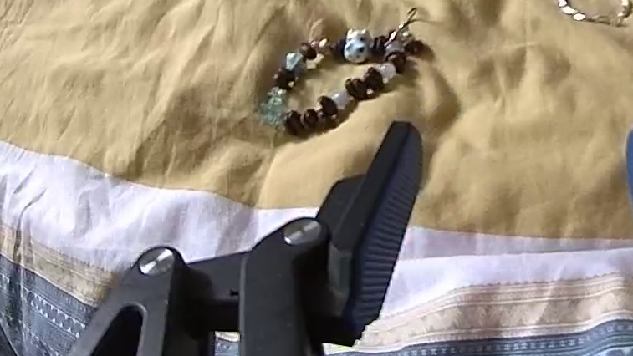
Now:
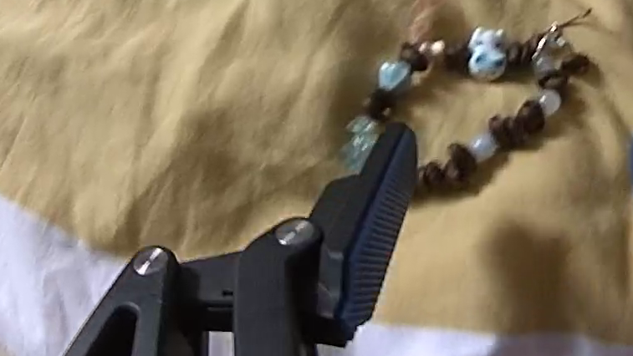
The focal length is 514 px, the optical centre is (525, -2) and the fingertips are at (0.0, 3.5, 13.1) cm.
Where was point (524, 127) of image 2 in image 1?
[366, 85]
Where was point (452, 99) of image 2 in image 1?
[330, 74]
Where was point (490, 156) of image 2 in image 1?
[346, 105]
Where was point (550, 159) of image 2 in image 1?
[378, 103]
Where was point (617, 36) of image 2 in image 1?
[439, 25]
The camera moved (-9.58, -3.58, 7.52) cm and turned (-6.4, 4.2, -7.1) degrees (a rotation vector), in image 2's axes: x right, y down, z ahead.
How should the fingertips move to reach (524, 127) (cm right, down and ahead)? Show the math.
In image 1: (366, 85)
Lens distortion: small
With the camera's turn undone = (366, 85) rotated by (6.4, -4.2, 7.1) degrees = (319, 6)
Disparity in x = 319 - 524 = -205 px
Pixels from centre = 319 - 525 = -206 px
Depth = (focal length · move right - pixels from centre · move ahead) / disparity = (514 · (-9.58) - (-206) · 7.52) / (-205) = (-4924.12 - (-1549.12)) / (-205) = -3375 / (-205) = 16.5 cm
Right of the camera = (x - centre x) · depth / focal length = (524 - 525) · 16.5 / 514 = 0.0 cm
Down from the camera = (y - centre y) · depth / focal length = (127 - (-2)) · 16.5 / 514 = 4.1 cm
From the fingertips = (right, down, depth) - fingertips = (0.0, 4.1, 16.5) - (0.0, 3.5, 13.1) = (0.0, 0.6, 3.4) cm
If I closed now, would that point be between the fingertips? no
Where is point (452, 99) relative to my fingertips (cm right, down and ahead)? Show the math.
In image 1: (330, 74)
Lens distortion: too large to triangulate
Depth ≈ 16.5 cm
Right of the camera = (x - centre x) · depth / focal length = (452 - 525) · 16.5 / 514 = -2.3 cm
Down from the camera = (y - centre y) · depth / focal length = (99 - (-2)) · 16.5 / 514 = 3.2 cm
From the fingertips = (right, down, depth) - fingertips = (-2.3, 3.2, 16.5) - (0.0, 3.5, 13.1) = (-2.3, -0.3, 3.4) cm
If I closed now, would that point be between the fingertips? no
